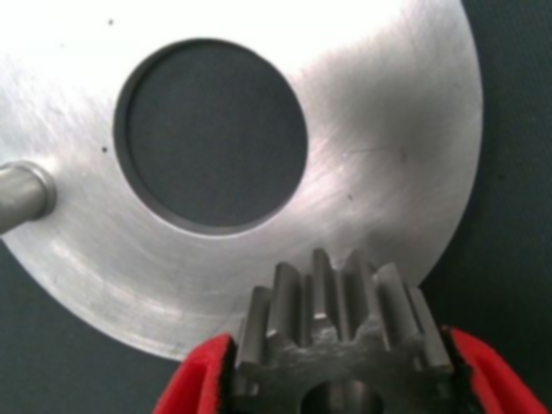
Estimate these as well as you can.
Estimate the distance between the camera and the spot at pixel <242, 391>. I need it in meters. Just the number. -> 0.08
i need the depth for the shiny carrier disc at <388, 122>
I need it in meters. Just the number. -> 0.11
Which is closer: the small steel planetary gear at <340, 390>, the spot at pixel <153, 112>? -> small steel planetary gear at <340, 390>
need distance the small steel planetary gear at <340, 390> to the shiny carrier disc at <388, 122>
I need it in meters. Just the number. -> 0.06
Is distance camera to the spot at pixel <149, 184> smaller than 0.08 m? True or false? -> False.
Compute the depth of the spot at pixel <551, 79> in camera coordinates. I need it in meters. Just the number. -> 0.11
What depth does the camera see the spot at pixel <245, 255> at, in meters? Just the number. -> 0.12
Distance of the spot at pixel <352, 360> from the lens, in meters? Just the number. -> 0.08
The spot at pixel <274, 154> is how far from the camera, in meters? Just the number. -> 0.12
